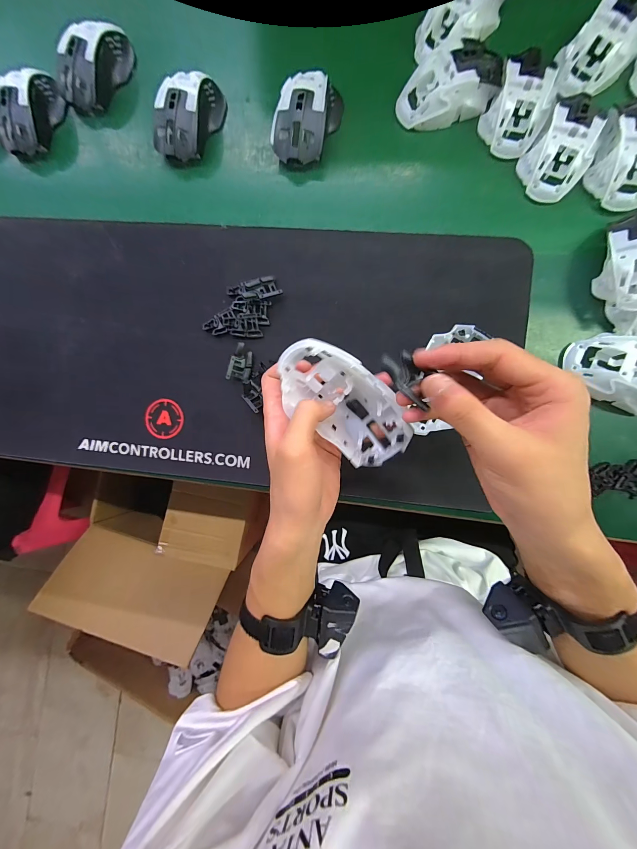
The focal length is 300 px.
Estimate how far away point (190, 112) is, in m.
0.342
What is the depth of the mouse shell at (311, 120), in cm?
34.6
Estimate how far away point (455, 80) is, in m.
0.316
